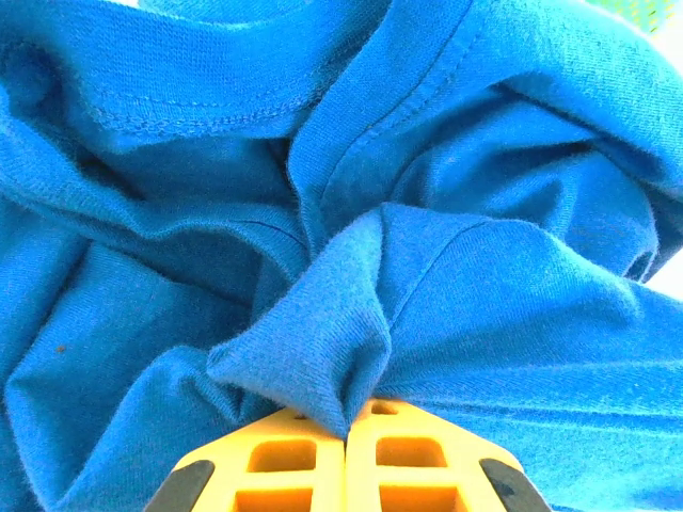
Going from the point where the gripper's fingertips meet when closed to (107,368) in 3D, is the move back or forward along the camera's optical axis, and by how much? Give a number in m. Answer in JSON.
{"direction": "forward", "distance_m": 0.020}

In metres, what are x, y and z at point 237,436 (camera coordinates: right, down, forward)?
(-0.017, 0.030, 0.070)

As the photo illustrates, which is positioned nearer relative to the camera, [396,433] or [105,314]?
[396,433]

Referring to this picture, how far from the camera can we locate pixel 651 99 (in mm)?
94

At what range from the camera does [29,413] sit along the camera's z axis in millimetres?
106

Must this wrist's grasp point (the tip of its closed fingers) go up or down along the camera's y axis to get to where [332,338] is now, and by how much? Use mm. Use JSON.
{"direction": "up", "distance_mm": 21}

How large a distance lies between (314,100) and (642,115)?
7.5 cm

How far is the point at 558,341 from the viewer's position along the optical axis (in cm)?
8.6

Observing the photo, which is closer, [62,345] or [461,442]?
[461,442]

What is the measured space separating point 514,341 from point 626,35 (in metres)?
0.07

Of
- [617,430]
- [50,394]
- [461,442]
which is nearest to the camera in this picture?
[461,442]

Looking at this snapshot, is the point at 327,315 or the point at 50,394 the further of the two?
the point at 50,394

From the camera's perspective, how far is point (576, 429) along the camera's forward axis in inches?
3.44

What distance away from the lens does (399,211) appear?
0.10 m

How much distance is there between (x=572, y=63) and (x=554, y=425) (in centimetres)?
7.7

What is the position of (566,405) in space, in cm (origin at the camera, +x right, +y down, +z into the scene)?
(4.5, 3.0, 8.2)

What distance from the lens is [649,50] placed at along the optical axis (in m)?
0.09

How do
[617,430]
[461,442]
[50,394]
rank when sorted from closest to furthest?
[461,442], [617,430], [50,394]

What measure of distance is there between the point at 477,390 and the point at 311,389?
3.4 cm

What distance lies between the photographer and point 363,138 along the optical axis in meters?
0.10

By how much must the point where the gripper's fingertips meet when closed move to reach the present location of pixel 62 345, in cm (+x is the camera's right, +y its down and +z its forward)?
(-7.5, -1.1, 1.8)

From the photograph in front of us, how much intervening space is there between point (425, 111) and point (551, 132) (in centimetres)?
3.3

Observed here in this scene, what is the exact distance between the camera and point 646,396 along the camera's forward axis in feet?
0.27

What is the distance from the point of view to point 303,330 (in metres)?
0.07

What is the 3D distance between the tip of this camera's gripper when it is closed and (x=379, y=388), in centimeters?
1.4

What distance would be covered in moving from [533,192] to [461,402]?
0.174ft

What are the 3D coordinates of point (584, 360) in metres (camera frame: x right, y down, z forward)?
(0.050, 0.021, 0.084)
